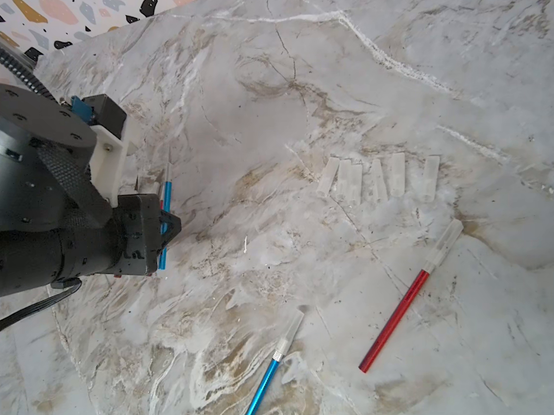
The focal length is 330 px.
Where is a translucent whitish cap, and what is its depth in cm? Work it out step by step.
Position in the image: (455, 226)
Endpoints: (426, 271), (459, 221)
Apparent size = √((459 - 426)² + (271 - 221)²) = 60 px
Real size ≈ 4.7 cm
Depth = focal length × real size / apparent size = 330 × 4.7 / 60 = 25.9 cm
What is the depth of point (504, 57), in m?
0.30
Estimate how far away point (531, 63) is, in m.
0.29
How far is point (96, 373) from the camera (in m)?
0.40
